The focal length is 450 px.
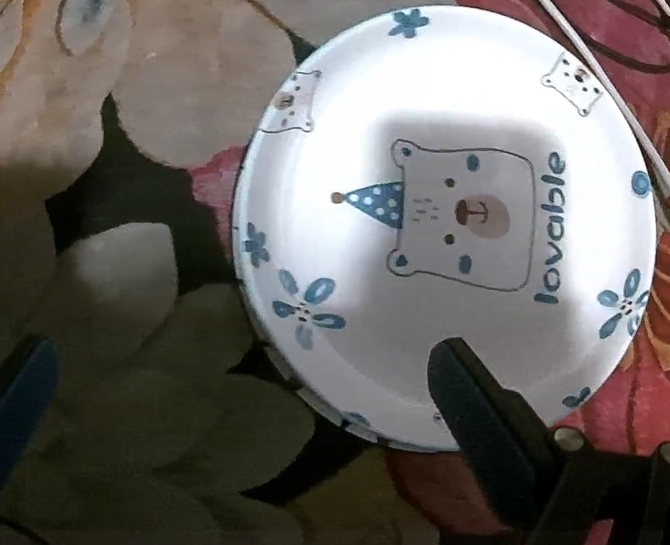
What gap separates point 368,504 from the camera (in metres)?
0.213

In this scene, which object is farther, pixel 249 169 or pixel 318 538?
pixel 318 538

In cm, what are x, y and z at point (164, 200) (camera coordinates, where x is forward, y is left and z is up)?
(21.8, 8.9, 3.7)

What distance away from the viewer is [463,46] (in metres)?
0.180

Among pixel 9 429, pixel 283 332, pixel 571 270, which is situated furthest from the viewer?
pixel 571 270

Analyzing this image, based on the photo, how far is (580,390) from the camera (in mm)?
163

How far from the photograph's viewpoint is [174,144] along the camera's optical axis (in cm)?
22.0

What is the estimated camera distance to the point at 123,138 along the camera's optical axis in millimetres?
219

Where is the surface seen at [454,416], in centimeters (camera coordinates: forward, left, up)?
(10.5, -3.1, -3.6)

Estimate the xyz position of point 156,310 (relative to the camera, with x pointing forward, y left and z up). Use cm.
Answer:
(21.4, 9.1, -2.1)

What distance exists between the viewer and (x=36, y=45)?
0.219 metres

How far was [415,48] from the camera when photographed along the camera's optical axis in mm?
181

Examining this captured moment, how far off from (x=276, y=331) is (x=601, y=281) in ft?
0.497

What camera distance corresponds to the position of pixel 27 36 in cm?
21.9

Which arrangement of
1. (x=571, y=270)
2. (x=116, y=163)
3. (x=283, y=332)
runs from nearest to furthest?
(x=283, y=332) < (x=571, y=270) < (x=116, y=163)

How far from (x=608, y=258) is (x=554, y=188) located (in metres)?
0.043

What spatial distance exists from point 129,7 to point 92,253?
0.533 ft

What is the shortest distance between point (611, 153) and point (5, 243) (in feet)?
1.098

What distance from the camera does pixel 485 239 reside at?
194mm

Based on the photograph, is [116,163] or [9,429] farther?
[116,163]

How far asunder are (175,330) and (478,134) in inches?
6.99

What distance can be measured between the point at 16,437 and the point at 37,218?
0.188 m

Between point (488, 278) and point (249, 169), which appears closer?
point (249, 169)
